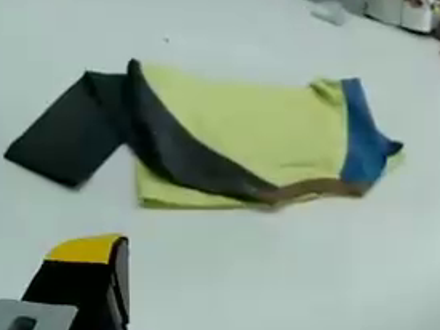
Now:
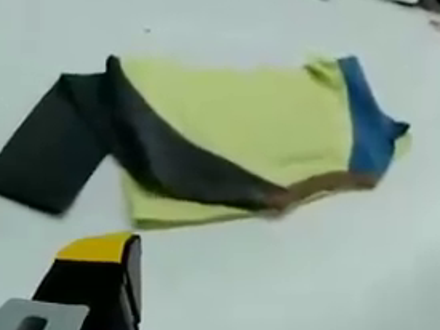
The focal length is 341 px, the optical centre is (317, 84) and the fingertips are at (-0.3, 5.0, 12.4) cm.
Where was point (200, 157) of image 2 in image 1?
[206, 155]
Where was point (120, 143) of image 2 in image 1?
[135, 134]
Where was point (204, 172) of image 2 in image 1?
[207, 167]
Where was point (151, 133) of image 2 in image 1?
[163, 130]
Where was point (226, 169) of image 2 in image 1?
[228, 166]
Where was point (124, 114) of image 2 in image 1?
[140, 111]
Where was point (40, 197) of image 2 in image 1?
[59, 172]
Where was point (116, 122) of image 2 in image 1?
[133, 117]
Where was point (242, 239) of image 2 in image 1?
[239, 227]
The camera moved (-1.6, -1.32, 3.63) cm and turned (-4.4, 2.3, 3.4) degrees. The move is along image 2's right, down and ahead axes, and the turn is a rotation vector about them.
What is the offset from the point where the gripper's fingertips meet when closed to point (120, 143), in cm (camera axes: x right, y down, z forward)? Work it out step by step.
Match in image 1: (135, 134)
Lens distortion: significant, but it mostly cancels in the depth
Corrected for the turn = (135, 134) rotated by (4.4, -2.3, -3.4) degrees = (121, 120)
Parallax in y = 120 - 143 = -23 px
Pixels from centre = 120 - 84 = 36 px
Depth = (focal length · move down - pixels from centre · move ahead) / parallax = (341 · (-1.32) - 36 · 3.63) / (-23) = (-450.12 - 130.68) / (-23) = -580.8 / (-23) = 25.3 cm
Right of the camera ≈ -16.7 cm
Down from the camera ≈ 5.0 cm
From the fingertips = (right, down, depth) - fingertips = (-16.7, 5.0, 25.3) - (-0.3, 5.0, 12.4) = (-16.4, 0.0, 12.9) cm
Would closing now pinch that exact spot? no
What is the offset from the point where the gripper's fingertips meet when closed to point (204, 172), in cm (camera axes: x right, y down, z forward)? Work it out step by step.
Match in image 1: (207, 167)
Lens distortion: significant, but it mostly cancels in the depth
Corrected for the turn = (207, 167) rotated by (4.4, -2.3, -3.4) degrees = (198, 147)
Parallax in y = 147 - 172 = -25 px
Pixels from centre = 147 - 84 = 63 px
Depth = (focal length · move down - pixels from centre · move ahead) / parallax = (341 · (-1.32) - 63 · 3.63) / (-25) = (-450.12 - 228.69) / (-25) = -678.81 / (-25) = 27.2 cm
Right of the camera ≈ -9.6 cm
Down from the camera ≈ 7.4 cm
From the fingertips = (right, down, depth) - fingertips = (-9.6, 7.4, 27.2) - (-0.3, 5.0, 12.4) = (-9.3, 2.4, 14.8) cm
Would closing now pinch that exact spot? no
